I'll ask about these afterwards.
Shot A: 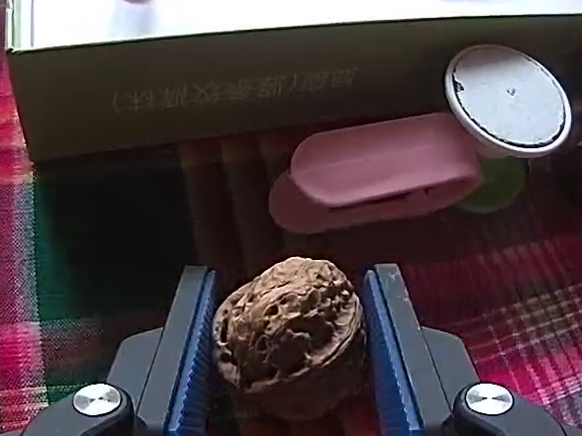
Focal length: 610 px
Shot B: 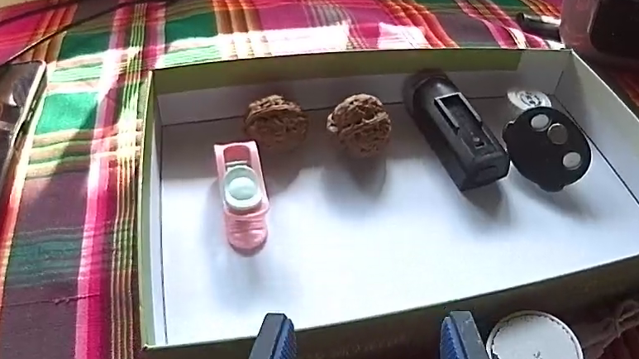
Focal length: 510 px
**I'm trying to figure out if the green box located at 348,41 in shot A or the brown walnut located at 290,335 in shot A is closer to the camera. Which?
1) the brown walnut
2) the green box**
1) the brown walnut

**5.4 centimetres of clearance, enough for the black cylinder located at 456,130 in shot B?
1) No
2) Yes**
2) Yes

